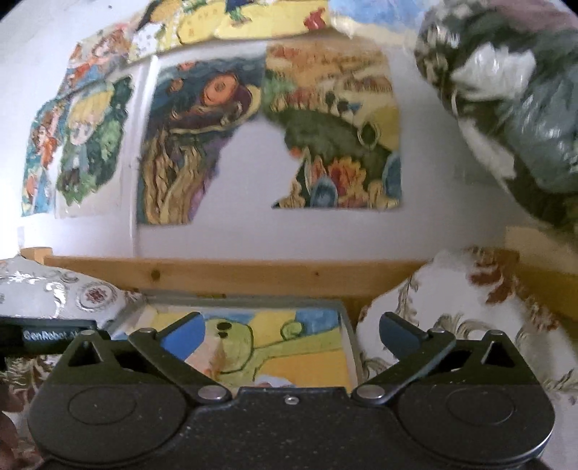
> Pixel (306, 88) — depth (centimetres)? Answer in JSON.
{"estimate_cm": 45.2}
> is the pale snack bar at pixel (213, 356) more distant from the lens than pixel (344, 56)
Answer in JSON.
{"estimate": false}
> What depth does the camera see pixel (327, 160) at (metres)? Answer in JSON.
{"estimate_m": 0.465}
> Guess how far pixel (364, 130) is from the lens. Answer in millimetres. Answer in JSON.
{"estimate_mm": 453}
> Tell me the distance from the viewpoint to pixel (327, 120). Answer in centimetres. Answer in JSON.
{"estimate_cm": 45.5}
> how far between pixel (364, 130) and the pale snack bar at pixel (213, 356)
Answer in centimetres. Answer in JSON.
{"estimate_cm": 44.2}
